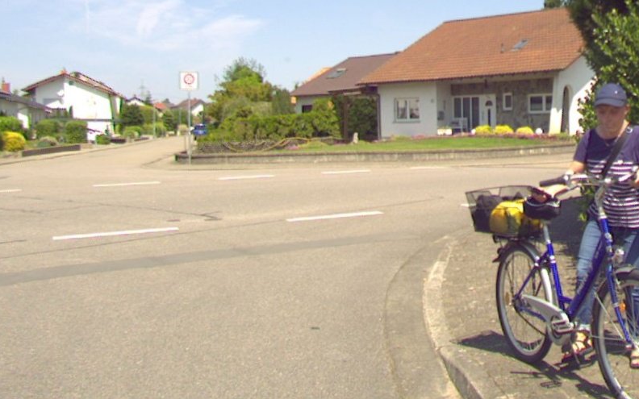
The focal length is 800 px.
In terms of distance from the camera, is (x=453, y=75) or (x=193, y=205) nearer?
(x=193, y=205)

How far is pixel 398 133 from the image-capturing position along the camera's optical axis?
45.8m

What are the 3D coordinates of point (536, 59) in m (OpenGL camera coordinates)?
(10.80, 6.75, -38.77)

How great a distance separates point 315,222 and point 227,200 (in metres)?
4.14

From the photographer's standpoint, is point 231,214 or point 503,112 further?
point 503,112

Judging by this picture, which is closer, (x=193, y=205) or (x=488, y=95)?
(x=193, y=205)

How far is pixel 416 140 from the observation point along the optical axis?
143ft

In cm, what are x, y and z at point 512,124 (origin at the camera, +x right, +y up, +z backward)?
(1007, 374, -4100)

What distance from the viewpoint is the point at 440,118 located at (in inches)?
1718

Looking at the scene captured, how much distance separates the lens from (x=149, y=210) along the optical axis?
1403 cm

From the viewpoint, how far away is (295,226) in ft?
38.0

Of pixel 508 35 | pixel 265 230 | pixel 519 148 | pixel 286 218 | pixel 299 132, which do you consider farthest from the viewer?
pixel 299 132

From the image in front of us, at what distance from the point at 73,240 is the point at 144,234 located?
32.3 inches

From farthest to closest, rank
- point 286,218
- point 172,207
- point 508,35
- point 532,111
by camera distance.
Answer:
point 508,35
point 532,111
point 172,207
point 286,218

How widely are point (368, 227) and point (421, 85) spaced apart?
1344 inches

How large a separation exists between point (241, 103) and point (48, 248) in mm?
55321

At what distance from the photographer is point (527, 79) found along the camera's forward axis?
40032mm

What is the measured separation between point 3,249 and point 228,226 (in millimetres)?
2760

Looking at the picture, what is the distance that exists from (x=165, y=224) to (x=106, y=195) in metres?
6.07

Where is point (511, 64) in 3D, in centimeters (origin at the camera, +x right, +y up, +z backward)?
(975, 661, -3970)

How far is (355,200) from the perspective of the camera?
48.1ft

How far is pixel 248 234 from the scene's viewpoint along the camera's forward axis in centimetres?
1094

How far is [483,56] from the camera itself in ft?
140
